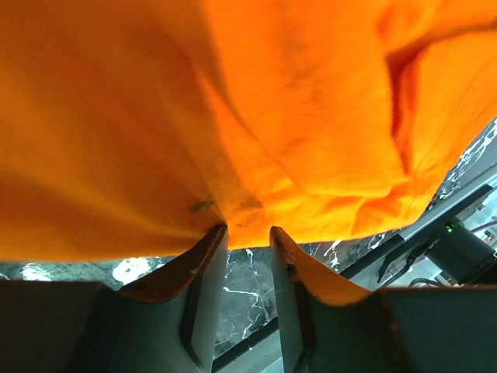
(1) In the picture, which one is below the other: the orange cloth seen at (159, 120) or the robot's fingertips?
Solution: The robot's fingertips.
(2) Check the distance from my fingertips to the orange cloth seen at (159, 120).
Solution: 7.0 cm.
